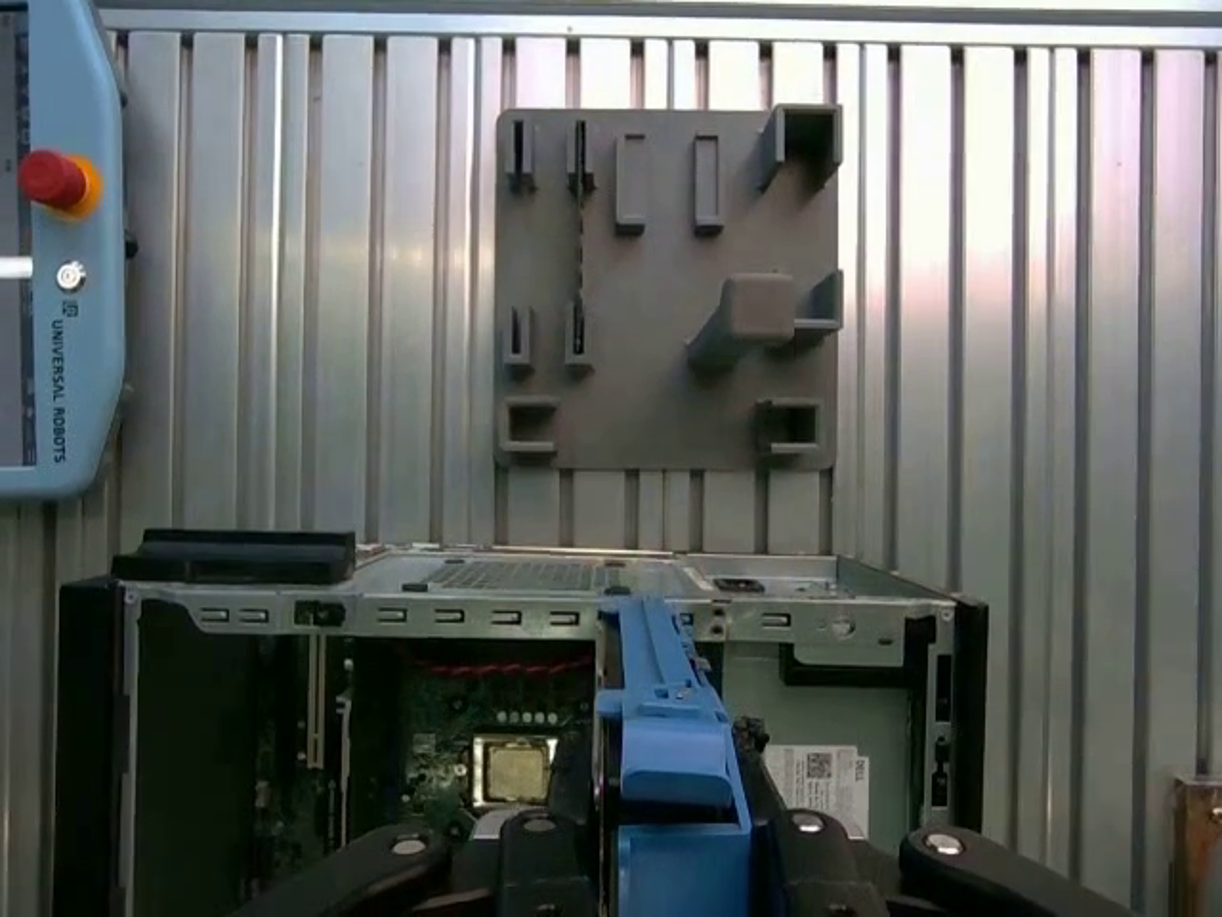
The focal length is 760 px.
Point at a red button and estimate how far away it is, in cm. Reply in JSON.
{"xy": [52, 180], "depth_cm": 39.8}
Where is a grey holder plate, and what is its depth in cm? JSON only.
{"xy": [669, 277], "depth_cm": 45.3}
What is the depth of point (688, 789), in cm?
12.0
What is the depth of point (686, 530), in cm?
46.0
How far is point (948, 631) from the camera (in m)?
0.296
